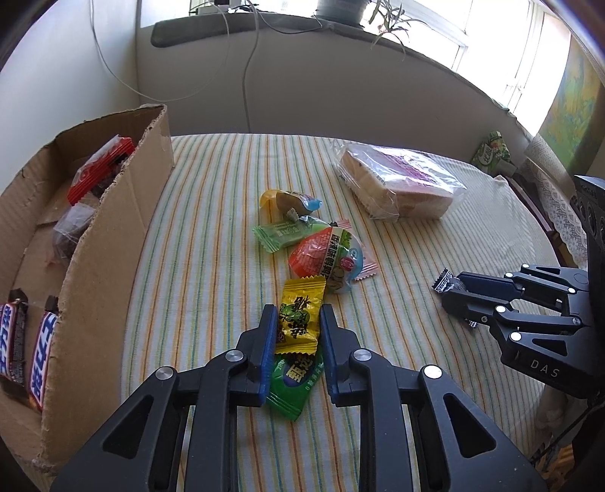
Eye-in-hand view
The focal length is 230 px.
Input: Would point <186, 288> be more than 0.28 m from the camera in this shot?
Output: nope
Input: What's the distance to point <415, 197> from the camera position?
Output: Maybe 0.167 m.
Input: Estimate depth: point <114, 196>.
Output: Around 0.086 m.
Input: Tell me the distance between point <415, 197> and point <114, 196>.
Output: Roughly 0.203 m in a straight line.
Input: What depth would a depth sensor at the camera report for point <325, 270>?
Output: I'd say 0.132 m.
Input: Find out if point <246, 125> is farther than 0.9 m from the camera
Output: nope
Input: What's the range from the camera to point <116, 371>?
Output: It's 0.079 m away.
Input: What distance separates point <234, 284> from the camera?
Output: Somewhere near 0.133 m.
